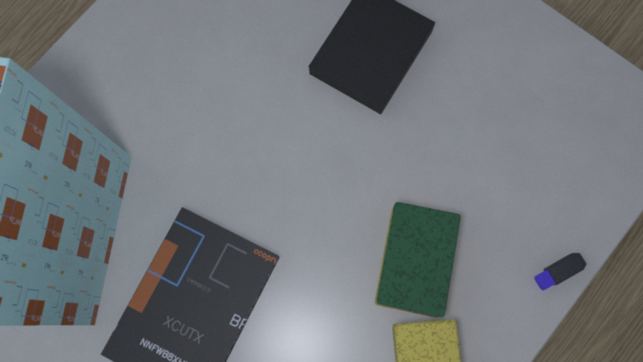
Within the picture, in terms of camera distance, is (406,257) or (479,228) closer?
(406,257)

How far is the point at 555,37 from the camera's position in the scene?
2.447 ft

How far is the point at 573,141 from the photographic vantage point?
0.718 metres

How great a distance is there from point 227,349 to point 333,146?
0.249 meters

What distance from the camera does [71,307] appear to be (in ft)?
2.032

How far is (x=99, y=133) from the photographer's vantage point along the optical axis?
62.9 centimetres

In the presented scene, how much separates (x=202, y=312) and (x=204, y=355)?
45 mm

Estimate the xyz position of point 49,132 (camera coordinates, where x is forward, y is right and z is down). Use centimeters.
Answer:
(52.9, -22.5, -4.0)

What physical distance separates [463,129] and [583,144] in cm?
13.4

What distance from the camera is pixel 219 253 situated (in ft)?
2.245

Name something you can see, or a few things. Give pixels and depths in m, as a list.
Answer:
- book [192, 296]: 0.675 m
- plug [560, 271]: 0.671 m
- box [371, 50]: 0.720 m
- sponge [418, 260]: 0.655 m

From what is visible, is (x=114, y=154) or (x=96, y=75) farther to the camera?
(x=96, y=75)

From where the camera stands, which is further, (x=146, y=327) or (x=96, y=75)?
(x=96, y=75)

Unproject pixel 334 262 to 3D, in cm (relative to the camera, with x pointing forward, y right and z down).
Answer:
(69.5, 1.4, 8.9)

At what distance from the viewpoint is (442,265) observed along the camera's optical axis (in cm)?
65.3

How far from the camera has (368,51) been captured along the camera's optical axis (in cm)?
71.9

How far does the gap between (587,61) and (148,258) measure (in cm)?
54.7

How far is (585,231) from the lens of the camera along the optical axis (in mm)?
696
